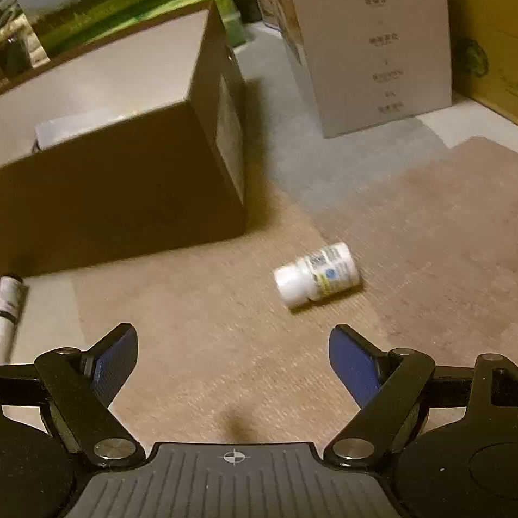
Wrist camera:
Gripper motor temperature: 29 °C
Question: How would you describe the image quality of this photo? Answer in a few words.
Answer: Dim and slightly blurry

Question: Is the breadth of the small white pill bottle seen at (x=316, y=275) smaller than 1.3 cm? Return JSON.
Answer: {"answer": false}

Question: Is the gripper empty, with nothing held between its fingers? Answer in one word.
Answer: Yes

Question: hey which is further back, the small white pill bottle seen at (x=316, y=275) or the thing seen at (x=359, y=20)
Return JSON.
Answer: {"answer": "thing seen at (x=359, y=20)"}

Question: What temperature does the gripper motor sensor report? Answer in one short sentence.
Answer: The gripper motor is at 29 °C.

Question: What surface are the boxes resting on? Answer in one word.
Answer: Floor

